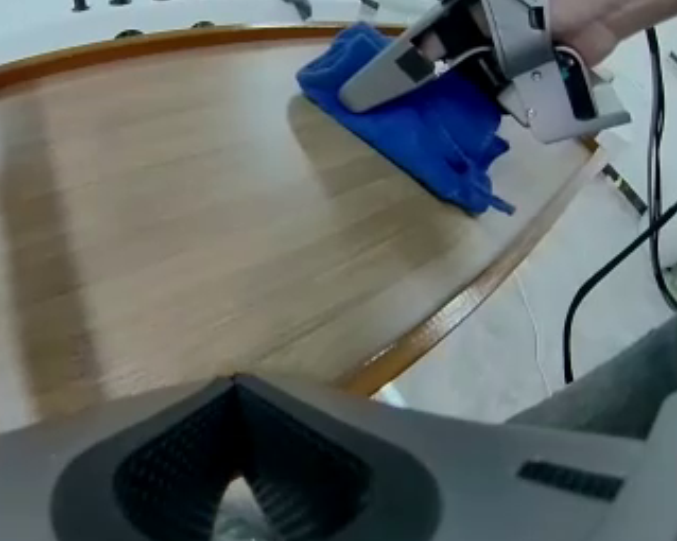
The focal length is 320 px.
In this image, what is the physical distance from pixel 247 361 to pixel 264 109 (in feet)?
0.580

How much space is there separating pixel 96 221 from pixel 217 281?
7.0cm

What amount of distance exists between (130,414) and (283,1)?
1031mm

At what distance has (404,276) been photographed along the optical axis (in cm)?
18.4

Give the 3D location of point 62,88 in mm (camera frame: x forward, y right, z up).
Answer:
(150, -192, 131)

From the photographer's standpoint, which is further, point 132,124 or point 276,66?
point 276,66

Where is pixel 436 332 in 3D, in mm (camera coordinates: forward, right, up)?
(160, 47, -29)

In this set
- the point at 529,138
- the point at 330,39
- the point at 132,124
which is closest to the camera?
the point at 132,124

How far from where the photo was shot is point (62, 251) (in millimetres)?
114

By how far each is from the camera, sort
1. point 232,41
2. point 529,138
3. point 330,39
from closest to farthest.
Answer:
point 232,41, point 330,39, point 529,138

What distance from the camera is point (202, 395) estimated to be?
0.092m

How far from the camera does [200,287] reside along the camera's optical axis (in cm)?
13.7

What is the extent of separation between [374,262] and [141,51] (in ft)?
0.801

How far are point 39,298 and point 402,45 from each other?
0.770 feet

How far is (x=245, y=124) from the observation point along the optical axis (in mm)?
197

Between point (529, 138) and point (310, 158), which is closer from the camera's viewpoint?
point (310, 158)

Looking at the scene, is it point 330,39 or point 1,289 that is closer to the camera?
point 1,289

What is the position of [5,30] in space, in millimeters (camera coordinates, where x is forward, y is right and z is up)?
(304, -647, 488)

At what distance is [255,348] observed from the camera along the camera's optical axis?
5.33 inches

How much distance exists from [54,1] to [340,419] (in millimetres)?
1008

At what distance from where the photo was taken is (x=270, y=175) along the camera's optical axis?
18.4cm

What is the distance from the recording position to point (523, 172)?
29.9cm

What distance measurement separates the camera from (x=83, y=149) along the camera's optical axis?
140 millimetres
